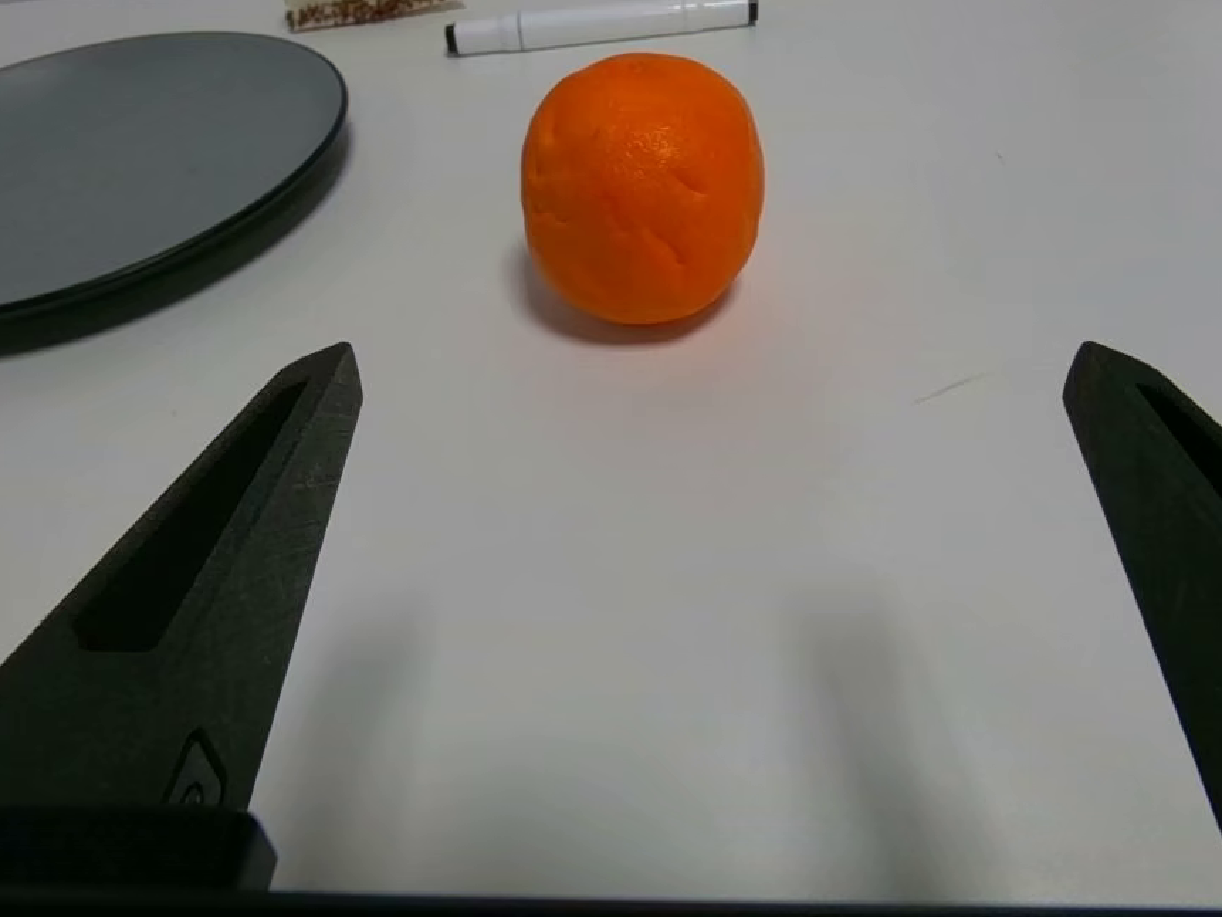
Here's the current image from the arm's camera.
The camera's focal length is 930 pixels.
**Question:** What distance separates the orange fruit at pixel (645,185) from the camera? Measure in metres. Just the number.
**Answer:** 0.253

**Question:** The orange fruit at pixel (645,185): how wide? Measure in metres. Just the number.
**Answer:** 0.070

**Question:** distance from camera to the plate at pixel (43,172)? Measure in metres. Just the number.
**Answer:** 0.391

